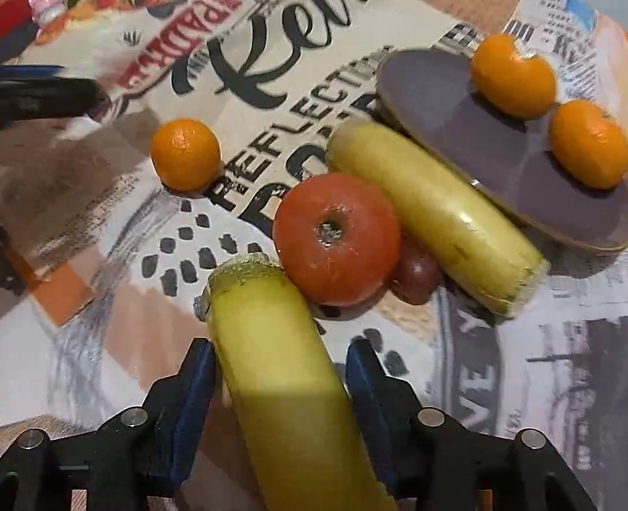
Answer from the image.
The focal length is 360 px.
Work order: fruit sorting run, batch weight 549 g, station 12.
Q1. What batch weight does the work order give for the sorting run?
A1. The work order gives a batch weight of 549 g.

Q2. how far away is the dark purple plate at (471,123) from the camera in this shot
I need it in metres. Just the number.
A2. 0.208

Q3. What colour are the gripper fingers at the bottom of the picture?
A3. The gripper fingers are black.

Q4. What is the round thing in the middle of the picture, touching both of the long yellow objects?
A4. A red tomato

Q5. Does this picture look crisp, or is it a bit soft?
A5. A bit soft

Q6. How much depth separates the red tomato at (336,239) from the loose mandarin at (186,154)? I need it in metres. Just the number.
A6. 0.040

